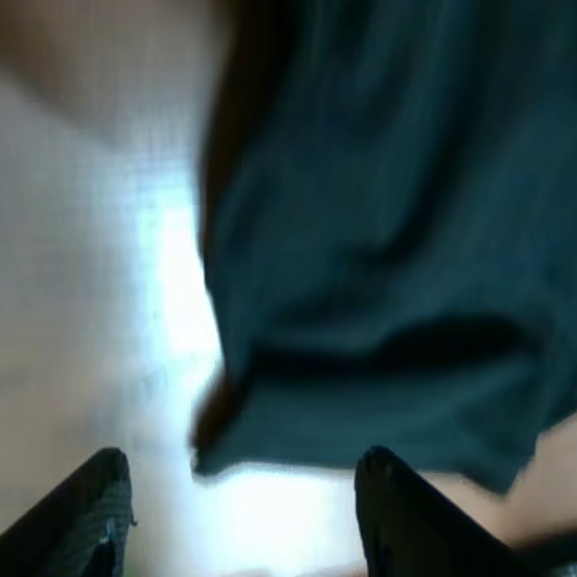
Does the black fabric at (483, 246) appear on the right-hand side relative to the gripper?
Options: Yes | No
Yes
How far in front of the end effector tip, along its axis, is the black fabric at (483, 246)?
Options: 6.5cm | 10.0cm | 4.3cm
10.0cm
